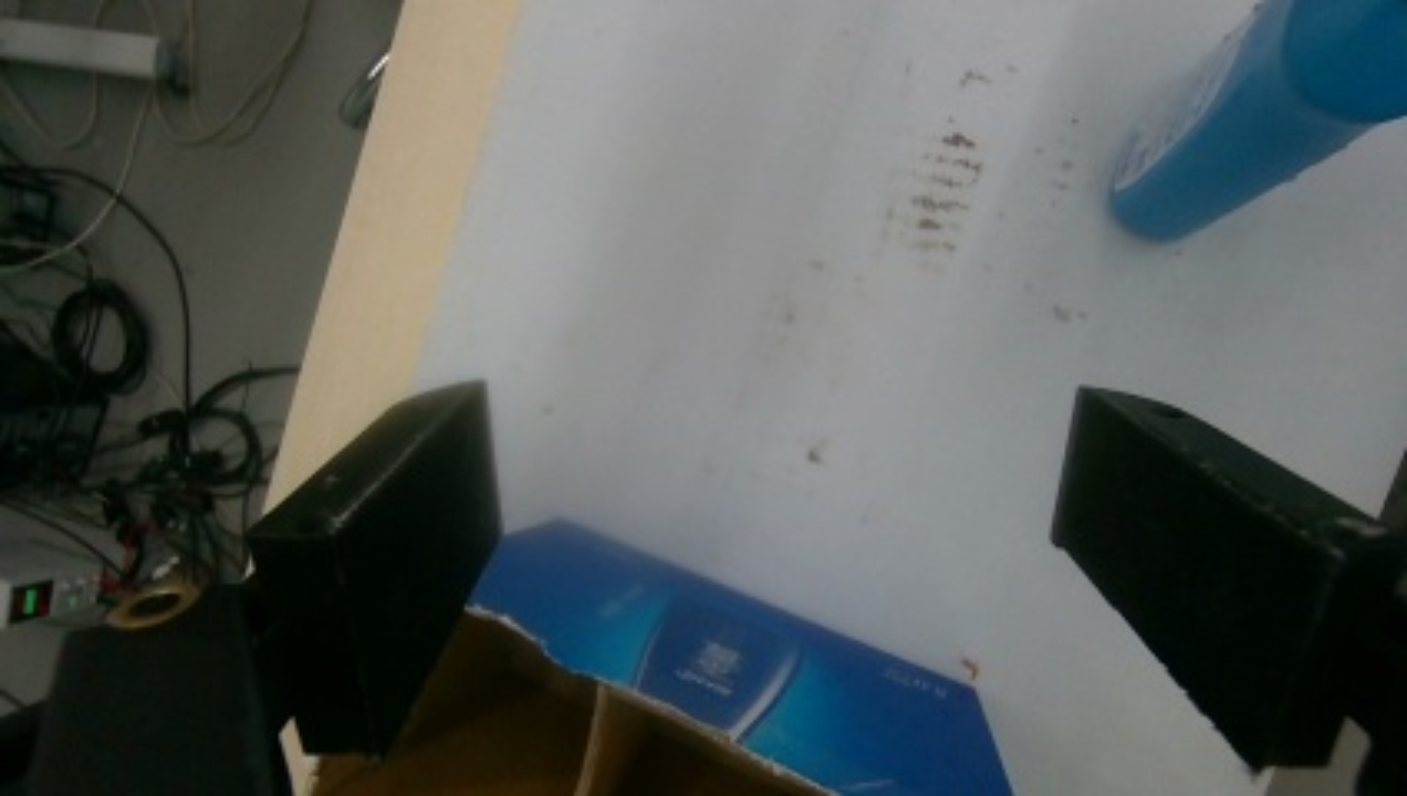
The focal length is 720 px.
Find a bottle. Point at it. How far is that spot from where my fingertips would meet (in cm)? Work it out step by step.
Where the fingertips would meet: at (765, 446), depth ≈ 11.4 cm
Bottle: at (1262, 107), depth ≈ 22.3 cm
Ahead = object depth - fingertip depth = 22.3 - 11.4 = 10.9 cm
Right of the fingertips ≈ 16.5 cm
Down from the fingertips ≈ -9.8 cm
Straight-line distance = sqrt(ahead^2 + right^2 + down^2) = sqrt(10.9^2 + 16.5^2 + (-9.8)^2) = 22.1 cm
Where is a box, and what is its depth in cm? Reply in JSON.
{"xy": [731, 661], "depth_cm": 29.8}
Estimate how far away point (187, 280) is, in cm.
126.3
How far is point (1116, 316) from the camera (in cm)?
35.4
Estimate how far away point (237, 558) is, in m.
1.253
